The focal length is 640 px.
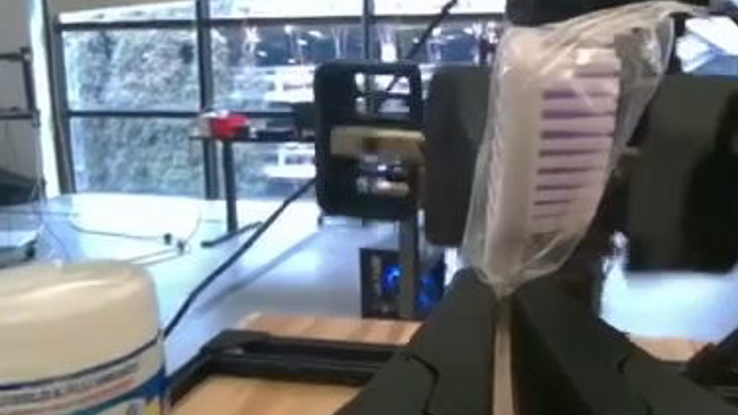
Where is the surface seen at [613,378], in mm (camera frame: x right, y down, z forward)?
(26, 18, 65)

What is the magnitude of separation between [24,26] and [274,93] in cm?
202.5

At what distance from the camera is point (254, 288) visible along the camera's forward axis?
12.003ft

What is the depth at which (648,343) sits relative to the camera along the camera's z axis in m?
0.723

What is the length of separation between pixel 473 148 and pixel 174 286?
12.742 feet

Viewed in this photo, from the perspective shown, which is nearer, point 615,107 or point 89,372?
point 615,107

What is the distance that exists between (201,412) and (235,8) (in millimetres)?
4658

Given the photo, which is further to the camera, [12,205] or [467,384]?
[12,205]

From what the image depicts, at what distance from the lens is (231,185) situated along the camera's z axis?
15.928ft

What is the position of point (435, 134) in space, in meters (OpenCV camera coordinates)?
(0.021, -0.023, 0.199)

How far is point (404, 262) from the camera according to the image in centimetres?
197.0

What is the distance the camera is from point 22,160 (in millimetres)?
5041

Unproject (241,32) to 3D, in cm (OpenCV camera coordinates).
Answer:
(-95.3, -133.2, 492.3)

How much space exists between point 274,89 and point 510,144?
4967 mm

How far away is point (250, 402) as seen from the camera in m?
0.663

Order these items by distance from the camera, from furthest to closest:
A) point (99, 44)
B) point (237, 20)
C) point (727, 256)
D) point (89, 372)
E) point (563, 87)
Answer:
point (99, 44) → point (237, 20) → point (89, 372) → point (727, 256) → point (563, 87)

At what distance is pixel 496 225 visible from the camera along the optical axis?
0.317ft

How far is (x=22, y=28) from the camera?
5157mm

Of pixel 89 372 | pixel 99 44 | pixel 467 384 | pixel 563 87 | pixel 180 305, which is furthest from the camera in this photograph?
pixel 99 44

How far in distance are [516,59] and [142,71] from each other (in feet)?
18.165

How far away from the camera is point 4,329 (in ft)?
1.030

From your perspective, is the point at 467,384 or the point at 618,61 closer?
the point at 467,384

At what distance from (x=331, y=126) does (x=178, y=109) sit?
17.174 feet
